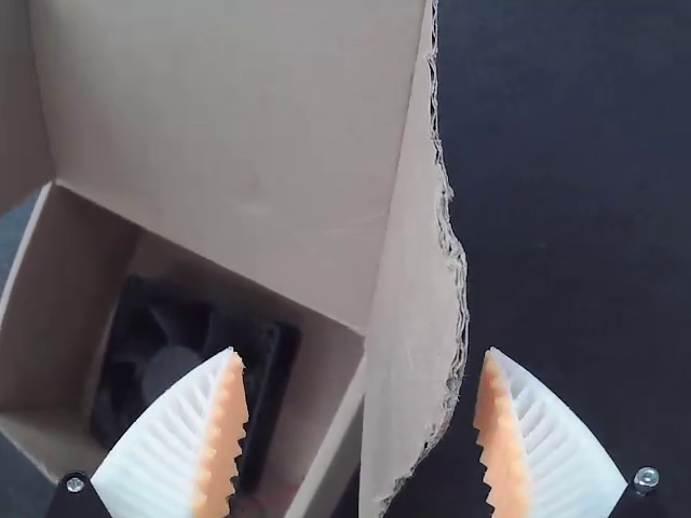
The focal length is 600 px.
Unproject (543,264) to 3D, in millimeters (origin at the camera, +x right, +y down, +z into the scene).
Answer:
(93, -3, 280)

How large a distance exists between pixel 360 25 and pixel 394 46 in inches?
0.42

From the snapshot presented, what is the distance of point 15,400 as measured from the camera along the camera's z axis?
0.847 feet

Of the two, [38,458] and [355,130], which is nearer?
[355,130]

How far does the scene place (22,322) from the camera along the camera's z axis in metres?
0.25

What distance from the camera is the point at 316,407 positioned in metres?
0.29

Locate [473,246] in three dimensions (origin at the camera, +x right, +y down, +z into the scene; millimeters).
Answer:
(59, -13, 289)

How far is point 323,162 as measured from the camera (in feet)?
0.57

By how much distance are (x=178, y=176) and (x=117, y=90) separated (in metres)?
0.04

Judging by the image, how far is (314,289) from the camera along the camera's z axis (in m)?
0.21

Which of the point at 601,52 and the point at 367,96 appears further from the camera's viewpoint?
the point at 601,52

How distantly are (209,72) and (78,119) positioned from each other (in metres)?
0.08

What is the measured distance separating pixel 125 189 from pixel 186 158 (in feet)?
0.14

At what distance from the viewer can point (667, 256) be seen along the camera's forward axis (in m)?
0.27

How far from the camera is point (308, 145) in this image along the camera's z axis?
17.2 centimetres

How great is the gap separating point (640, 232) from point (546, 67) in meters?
0.10

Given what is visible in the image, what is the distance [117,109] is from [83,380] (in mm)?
188

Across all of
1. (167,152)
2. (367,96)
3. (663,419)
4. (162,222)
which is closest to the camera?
(367,96)

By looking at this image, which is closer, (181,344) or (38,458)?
(38,458)

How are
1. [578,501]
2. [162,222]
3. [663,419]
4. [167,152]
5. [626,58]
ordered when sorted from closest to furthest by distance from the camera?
1. [578,501]
2. [167,152]
3. [162,222]
4. [663,419]
5. [626,58]

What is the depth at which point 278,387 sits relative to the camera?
0.933ft

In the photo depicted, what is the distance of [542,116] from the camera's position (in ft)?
0.96

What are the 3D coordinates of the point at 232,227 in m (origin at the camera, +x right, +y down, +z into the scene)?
(-0.043, -0.016, 0.209)
